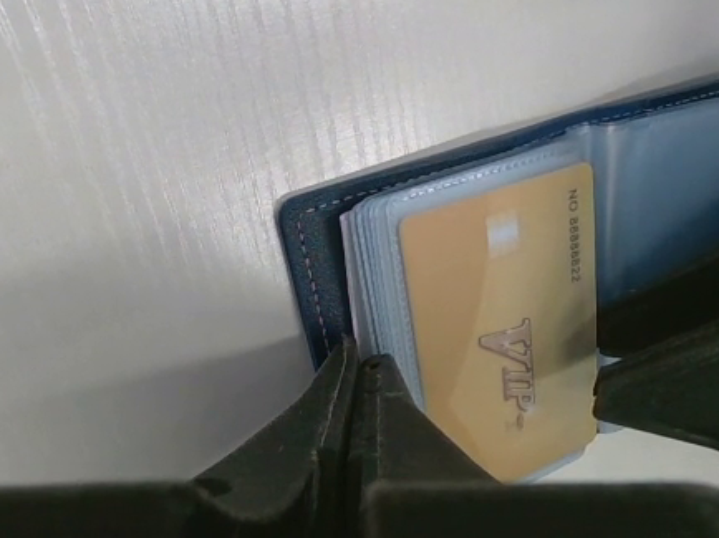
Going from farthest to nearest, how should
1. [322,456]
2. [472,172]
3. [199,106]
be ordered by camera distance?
1. [472,172]
2. [199,106]
3. [322,456]

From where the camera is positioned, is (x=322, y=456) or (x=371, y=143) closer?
(x=322, y=456)

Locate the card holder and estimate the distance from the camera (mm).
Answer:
[308,237], 139 mm

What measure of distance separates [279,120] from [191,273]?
0.035 metres

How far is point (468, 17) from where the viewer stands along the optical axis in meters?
0.143

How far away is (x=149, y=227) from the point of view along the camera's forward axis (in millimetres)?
126

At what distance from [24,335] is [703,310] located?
0.512 feet

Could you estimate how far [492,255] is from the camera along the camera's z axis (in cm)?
15.2

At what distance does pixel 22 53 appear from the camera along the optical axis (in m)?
0.109

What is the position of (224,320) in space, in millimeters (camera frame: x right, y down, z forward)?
(-28, 11, 138)

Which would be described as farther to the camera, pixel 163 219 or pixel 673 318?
pixel 673 318

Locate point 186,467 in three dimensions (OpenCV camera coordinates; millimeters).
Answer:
(-38, 44, 144)

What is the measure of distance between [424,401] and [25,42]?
0.108m

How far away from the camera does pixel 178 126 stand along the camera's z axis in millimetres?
123

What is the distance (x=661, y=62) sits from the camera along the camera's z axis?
0.173 metres

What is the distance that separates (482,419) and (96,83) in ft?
0.382

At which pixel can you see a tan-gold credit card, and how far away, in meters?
[507,320], 0.159 meters

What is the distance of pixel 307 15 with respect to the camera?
0.419ft

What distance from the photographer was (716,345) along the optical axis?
137mm
